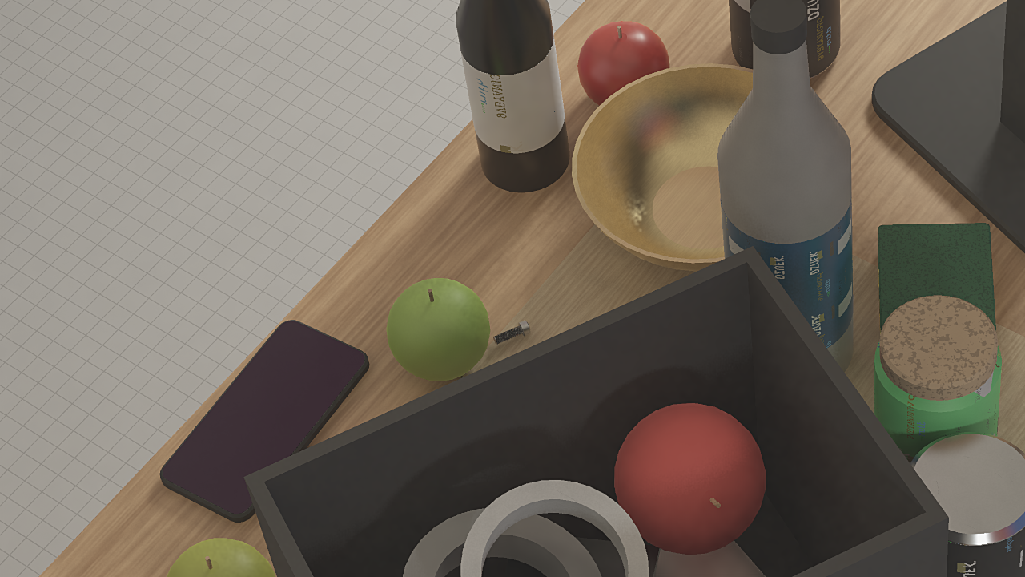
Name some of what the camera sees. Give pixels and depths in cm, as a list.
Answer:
- bottle [791,179]: 149.4 cm
- phone [264,417]: 167.1 cm

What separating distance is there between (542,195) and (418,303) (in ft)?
0.53

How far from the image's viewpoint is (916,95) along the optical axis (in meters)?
1.77

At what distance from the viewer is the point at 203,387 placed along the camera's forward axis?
280.2 centimetres

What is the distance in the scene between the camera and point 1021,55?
66.28 inches

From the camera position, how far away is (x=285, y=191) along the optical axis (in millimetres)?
2958

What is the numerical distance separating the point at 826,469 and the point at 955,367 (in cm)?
9.2

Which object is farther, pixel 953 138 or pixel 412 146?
pixel 412 146

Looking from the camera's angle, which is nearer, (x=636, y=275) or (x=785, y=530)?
(x=785, y=530)

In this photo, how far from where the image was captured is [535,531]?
143.2cm

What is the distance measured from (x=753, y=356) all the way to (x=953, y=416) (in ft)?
0.38

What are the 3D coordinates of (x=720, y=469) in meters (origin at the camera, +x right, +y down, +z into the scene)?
(0.109, 0.095, 1.409)

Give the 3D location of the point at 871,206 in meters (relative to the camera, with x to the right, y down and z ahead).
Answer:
(0.233, -0.053, 1.734)

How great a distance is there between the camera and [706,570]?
150.0 cm

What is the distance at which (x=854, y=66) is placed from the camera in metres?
1.81

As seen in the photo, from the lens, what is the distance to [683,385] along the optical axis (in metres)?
1.49

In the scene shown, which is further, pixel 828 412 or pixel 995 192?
pixel 995 192

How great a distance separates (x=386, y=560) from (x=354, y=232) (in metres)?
1.45
